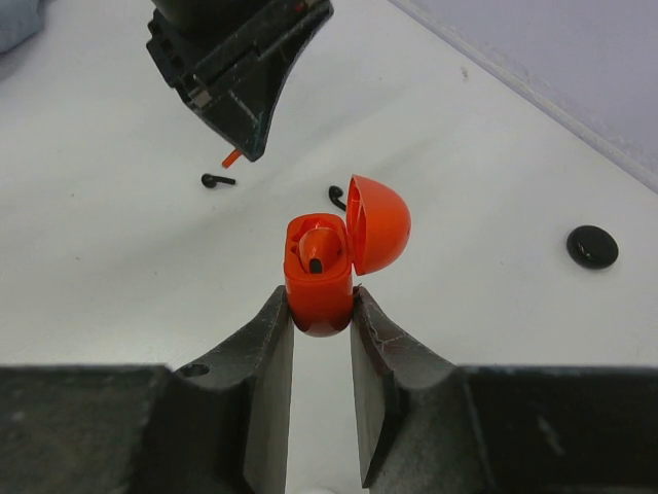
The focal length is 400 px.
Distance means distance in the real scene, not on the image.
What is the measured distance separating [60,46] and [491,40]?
541 millimetres

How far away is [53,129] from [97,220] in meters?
0.126

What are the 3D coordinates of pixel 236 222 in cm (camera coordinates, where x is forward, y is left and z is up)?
(37.8, 8.6, 2.4)

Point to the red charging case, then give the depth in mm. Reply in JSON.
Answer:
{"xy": [317, 293], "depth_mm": 114}

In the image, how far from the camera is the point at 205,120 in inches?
9.79

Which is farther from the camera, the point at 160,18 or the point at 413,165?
the point at 413,165

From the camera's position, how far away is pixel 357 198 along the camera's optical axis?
0.422 ft

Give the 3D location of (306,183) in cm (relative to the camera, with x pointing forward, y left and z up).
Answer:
(41.3, 2.2, 6.6)

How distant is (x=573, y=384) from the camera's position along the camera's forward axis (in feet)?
0.110

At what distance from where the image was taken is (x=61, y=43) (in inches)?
18.26

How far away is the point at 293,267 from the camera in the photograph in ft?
0.386

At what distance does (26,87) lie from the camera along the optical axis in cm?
42.4

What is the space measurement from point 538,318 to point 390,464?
357 mm

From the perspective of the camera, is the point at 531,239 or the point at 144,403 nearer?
the point at 144,403

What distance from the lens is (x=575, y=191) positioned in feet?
1.513

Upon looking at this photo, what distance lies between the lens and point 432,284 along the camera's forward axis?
0.374 m

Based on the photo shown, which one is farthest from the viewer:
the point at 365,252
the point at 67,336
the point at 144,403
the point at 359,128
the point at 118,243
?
the point at 359,128

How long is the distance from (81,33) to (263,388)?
0.570m
